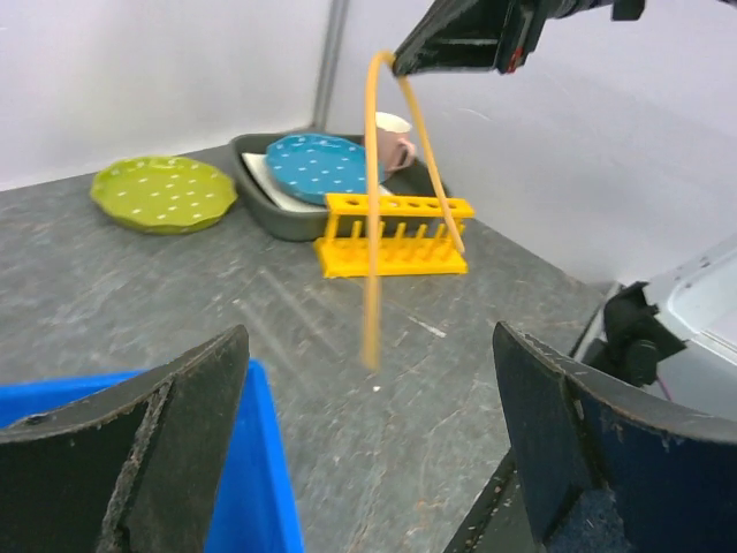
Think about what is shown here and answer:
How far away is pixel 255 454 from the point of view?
1.295ft

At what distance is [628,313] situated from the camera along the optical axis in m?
0.508

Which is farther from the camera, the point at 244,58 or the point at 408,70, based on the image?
the point at 244,58

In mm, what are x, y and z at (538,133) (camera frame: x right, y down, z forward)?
(292, -259, 803)

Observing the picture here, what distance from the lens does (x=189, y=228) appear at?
0.626 metres

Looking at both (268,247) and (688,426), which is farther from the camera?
(268,247)

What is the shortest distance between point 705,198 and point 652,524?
81.0 centimetres

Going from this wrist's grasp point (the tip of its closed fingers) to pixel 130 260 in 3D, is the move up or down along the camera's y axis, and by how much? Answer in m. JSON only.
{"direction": "up", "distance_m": 0.040}

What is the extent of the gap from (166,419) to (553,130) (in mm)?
833

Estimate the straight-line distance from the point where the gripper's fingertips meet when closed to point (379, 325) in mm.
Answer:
442

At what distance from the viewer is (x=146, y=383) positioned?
0.312 feet

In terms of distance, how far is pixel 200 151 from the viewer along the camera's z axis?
819 millimetres

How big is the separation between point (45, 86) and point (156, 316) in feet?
1.202

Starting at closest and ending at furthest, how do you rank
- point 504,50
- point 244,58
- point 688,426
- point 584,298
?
1. point 688,426
2. point 504,50
3. point 584,298
4. point 244,58

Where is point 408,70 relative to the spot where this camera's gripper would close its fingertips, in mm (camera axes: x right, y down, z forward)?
(27, -178, 196)

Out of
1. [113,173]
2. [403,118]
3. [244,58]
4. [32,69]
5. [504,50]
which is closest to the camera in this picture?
[504,50]

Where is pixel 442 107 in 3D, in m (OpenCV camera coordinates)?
(0.133, -0.335, 0.886)

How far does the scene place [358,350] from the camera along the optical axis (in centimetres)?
54.6

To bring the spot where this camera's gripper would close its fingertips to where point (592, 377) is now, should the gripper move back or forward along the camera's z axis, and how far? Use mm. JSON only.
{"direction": "back", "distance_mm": 53}

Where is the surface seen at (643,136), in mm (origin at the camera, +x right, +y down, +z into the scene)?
(428, -227, 714)

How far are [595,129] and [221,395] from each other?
2.623ft

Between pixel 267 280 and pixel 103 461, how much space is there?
540 millimetres

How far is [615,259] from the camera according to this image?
2.663ft

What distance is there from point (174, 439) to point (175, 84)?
2.607 feet

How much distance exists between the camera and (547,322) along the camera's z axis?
2.233ft

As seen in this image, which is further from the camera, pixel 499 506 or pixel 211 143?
pixel 211 143

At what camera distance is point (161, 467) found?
0.089 meters
